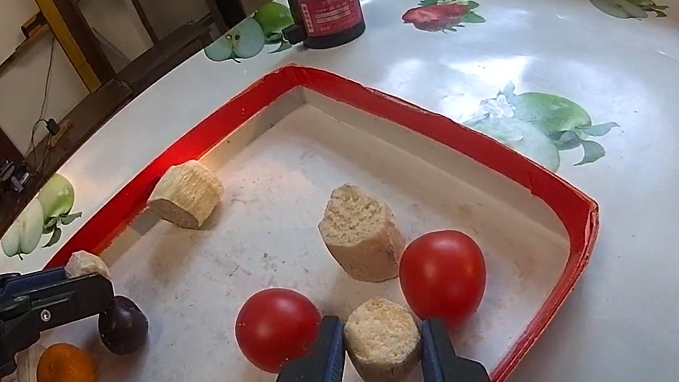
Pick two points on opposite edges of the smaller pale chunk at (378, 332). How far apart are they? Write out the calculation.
Actual size ≈ 2.8 cm
Edges: (364, 302), (401, 380)
Size in the image = √((401 − 364)² + (380 − 302)²) = 86 px
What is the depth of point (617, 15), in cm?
27.1
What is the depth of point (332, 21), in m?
0.282
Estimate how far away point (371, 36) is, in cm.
29.8
